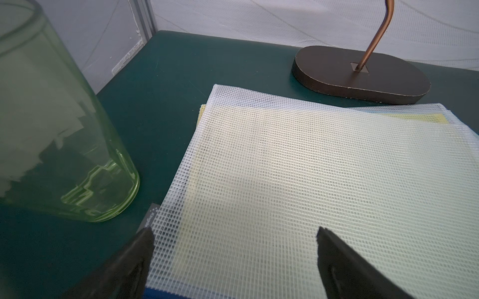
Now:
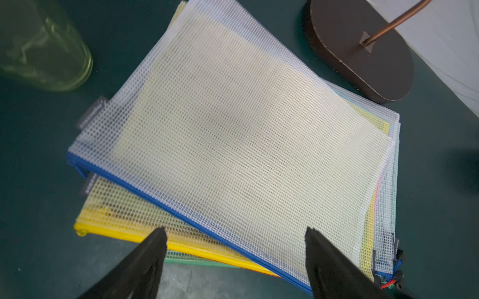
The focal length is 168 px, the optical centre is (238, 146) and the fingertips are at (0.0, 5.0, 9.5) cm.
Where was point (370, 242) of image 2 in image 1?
out of view
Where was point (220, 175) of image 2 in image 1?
[292, 243]
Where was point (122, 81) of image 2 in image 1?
[169, 183]
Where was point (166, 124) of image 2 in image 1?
[220, 208]
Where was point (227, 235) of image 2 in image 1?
out of view
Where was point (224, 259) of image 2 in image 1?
out of view
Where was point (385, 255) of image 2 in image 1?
out of view
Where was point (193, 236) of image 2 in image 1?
out of view
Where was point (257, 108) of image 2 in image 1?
[302, 155]
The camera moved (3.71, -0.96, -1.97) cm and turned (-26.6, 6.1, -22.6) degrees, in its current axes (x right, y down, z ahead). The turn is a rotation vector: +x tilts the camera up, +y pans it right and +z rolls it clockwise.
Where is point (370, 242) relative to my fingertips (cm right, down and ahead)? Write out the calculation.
Same point in image 1: out of view, so can't triangulate
Depth ≈ 22.5 cm
Right of the camera ≈ 17.8 cm
Down from the camera ≈ 12.1 cm
Offset = (right, down, depth) − fingertips = (17.8, 12.1, 22.5) − (0.0, 5.0, 9.5) = (17.8, 7.1, 13.0) cm
Would the fingertips close on that exact spot? no
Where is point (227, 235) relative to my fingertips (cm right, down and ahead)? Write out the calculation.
Same point in image 1: out of view, so can't triangulate
Depth ≈ 17.7 cm
Right of the camera ≈ -1.1 cm
Down from the camera ≈ 8.8 cm
Offset = (right, down, depth) − fingertips = (-1.1, 8.8, 17.7) − (0.0, 5.0, 9.5) = (-1.1, 3.8, 8.2) cm
Would the fingertips close on that exact spot? no
